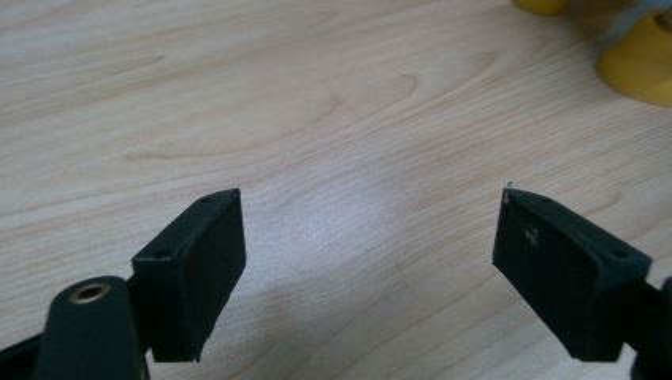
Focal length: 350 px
### Tell me how far into the scene pixel x=99, y=124 sits, measured from the camera. Measure in centimetres. No need to be exact.
16

### pixel x=628, y=111 further than 8 cm from cam
Yes

### Pixel x=145, y=72 closer than 30 cm to the lens?
Yes

### Quick sanity check: pixel x=18, y=273 more than 20 cm out from the camera?
No

### For this image, determine the depth of pixel x=64, y=262. Measure in centimetres. No need to be exact.
13

### Find the distance between pixel x=64, y=262 and pixel x=628, y=111. Measure in centimetres. No need to be exact.
26

### Pixel x=68, y=27 — depth (centimetres)? No need to be exact.
18

